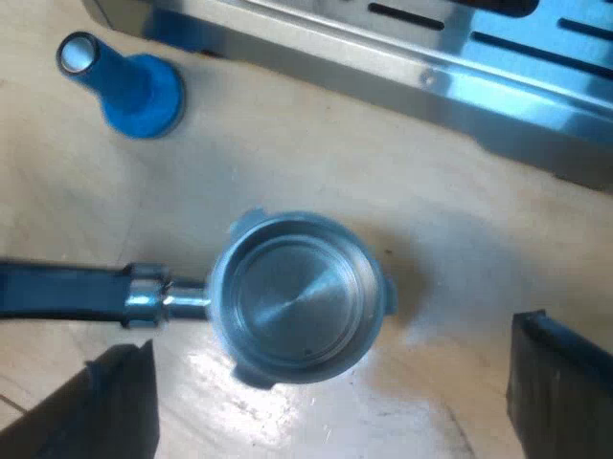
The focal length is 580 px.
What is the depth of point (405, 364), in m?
0.302
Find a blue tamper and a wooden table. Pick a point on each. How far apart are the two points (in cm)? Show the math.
Blue tamper: pixel (129, 87), depth ≈ 31.4 cm
Wooden table: pixel (286, 163), depth ≈ 33.0 cm
Gap across the image ≈ 9.1 cm
Depth gap = 33.0 − 31.4 = 1.6 cm
Distance = √(gap across the image² + depth gap²) = √(9.1² + 1.6²) = 9.2 cm
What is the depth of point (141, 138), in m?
0.347
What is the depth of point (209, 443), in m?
0.322
